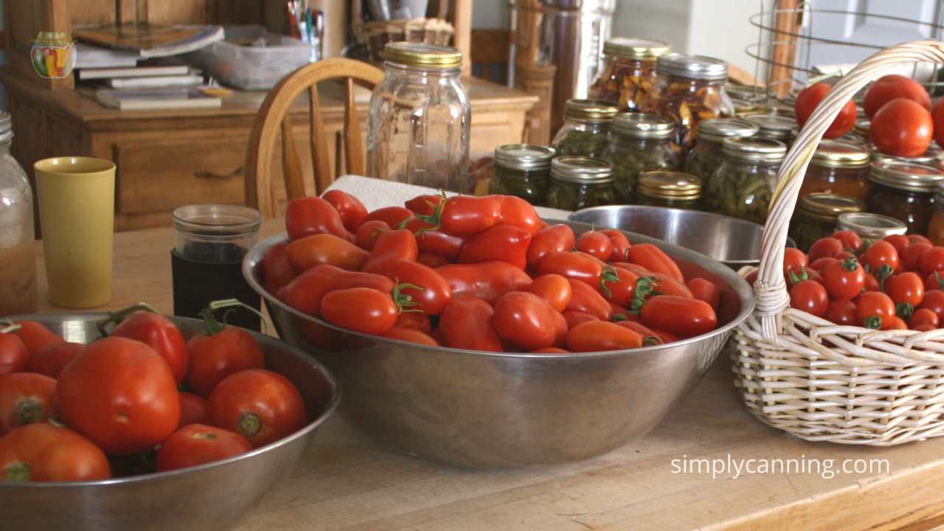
To fit around the red tomato at x=119, y=396, the fingers should spread 8 cm.
Of the two, the yellow ceramic cup and the round red tomato at x=199, y=447, the one nearest the camera is the round red tomato.
The real-world width of the yellow ceramic cup is close to 7 cm.
